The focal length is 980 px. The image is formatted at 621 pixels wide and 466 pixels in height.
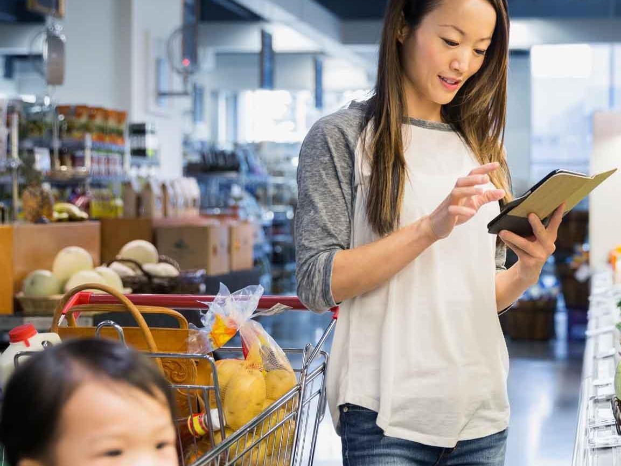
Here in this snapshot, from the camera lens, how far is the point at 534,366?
820 centimetres

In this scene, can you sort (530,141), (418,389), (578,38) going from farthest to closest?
1. (530,141)
2. (578,38)
3. (418,389)

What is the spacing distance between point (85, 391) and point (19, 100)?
6.49m

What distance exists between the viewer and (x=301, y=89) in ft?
58.9

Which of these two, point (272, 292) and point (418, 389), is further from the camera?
point (272, 292)

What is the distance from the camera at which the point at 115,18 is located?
9605mm

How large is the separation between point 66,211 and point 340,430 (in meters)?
4.48

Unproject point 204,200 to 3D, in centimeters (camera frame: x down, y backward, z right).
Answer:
(-40, -1206, -128)

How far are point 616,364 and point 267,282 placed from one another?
10498mm

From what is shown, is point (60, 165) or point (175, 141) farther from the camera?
point (175, 141)

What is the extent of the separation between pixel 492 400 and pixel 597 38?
13.4 metres

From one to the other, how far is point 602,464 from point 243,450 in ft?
2.53

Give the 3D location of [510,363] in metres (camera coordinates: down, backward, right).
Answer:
(1.15, -8.49, 1.76)

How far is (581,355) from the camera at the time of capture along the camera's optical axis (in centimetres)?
880

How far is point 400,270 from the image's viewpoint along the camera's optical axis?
165 cm

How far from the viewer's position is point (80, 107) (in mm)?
7291

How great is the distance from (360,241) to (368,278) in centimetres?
14

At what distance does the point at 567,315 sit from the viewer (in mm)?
10154

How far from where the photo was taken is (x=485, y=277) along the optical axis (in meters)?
1.71

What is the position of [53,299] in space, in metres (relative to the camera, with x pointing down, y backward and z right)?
(0.30, -4.49, -1.15)

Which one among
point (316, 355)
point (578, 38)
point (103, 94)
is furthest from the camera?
point (578, 38)

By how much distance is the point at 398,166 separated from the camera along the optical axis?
5.54 ft

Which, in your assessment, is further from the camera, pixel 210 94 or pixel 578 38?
pixel 210 94
